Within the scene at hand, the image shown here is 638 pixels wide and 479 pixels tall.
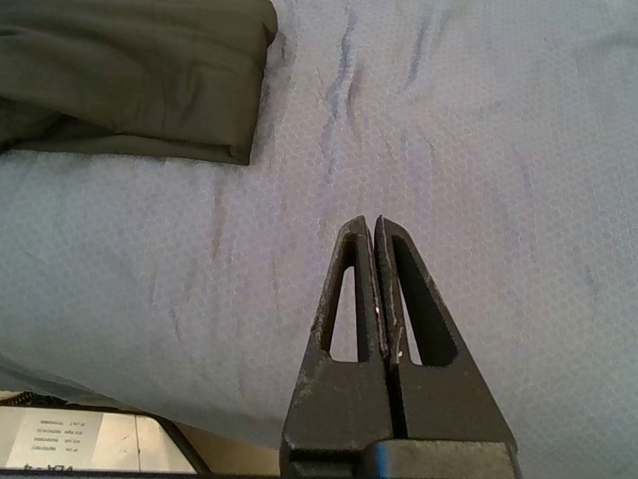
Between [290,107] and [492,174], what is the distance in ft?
0.535

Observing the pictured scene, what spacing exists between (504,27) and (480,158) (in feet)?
0.505

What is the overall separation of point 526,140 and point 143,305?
0.302 m

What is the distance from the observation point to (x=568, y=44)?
35.9cm

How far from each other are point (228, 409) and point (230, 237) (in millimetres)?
124

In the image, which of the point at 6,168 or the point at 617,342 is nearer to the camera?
the point at 617,342

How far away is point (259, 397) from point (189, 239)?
12.0 centimetres

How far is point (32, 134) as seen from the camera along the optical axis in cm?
33.1

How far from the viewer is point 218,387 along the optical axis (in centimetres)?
30.2

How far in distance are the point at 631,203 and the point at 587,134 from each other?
6.2 centimetres

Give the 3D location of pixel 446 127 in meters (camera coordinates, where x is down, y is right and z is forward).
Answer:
(-0.085, 0.098, 0.323)

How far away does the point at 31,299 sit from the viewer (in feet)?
1.026

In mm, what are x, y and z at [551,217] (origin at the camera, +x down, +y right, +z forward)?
(-15, 157, 283)

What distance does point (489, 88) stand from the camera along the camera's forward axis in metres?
0.339

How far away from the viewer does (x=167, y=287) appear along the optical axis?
0.975 feet

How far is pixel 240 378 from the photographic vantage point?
0.294m

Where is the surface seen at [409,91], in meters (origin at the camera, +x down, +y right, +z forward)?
(-0.119, 0.073, 0.342)

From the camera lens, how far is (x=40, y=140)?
33.9cm

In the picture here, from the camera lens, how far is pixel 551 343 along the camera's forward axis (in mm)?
256

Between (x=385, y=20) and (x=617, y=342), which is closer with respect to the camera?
(x=617, y=342)
